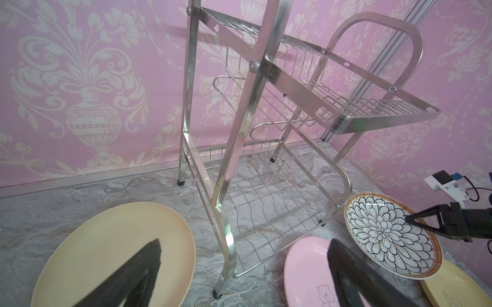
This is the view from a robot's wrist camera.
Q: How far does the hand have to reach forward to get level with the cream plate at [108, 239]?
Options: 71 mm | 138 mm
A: 138 mm
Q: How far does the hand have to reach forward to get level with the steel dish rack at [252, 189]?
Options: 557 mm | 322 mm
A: 322 mm
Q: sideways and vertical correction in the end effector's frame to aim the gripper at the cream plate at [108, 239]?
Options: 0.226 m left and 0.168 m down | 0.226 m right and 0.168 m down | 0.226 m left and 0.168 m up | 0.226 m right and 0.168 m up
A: 0.226 m left and 0.168 m down
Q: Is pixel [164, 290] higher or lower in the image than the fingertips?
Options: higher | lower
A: lower
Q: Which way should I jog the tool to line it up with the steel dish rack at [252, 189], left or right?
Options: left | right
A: right
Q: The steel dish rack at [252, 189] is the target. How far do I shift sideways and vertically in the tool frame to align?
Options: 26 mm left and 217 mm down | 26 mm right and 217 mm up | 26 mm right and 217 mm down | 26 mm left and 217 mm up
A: 26 mm right and 217 mm down
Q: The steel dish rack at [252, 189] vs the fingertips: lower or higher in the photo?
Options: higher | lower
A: higher
